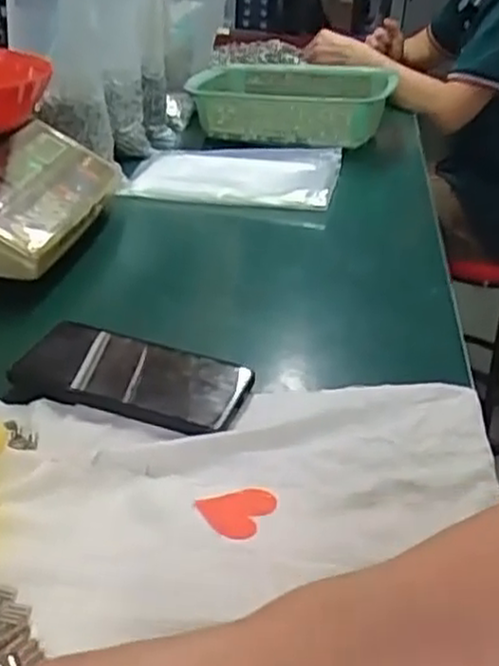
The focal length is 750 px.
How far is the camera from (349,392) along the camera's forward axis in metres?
0.54

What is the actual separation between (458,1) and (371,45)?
0.19 meters

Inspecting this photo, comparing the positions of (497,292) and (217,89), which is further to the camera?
(497,292)

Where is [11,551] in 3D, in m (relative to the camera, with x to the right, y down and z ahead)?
(-0.127, 0.117, 0.400)

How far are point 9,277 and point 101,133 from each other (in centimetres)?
33.3

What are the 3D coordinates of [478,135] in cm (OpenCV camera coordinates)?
(39.4, -34.0, 128.8)

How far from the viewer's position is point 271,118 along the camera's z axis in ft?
3.50

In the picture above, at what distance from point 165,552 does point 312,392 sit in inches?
7.01

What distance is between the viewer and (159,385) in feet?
1.67

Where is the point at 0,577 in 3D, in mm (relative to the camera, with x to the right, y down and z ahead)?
(-128, 126, 384)

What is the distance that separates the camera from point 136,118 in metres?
1.00

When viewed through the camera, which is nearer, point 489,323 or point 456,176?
point 456,176

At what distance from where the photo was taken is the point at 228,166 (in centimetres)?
96.2

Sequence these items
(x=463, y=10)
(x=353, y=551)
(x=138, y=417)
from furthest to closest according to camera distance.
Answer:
(x=463, y=10) > (x=138, y=417) > (x=353, y=551)

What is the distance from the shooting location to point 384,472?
0.46 meters

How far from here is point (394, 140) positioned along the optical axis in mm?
1253

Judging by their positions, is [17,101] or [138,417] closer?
[138,417]

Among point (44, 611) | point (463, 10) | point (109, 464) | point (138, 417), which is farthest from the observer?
point (463, 10)

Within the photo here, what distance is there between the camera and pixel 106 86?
0.98m

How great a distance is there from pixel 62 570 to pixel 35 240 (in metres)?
0.36

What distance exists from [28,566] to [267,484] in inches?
5.56

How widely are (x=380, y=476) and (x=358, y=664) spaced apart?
0.21 metres

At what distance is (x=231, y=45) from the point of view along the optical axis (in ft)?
5.13
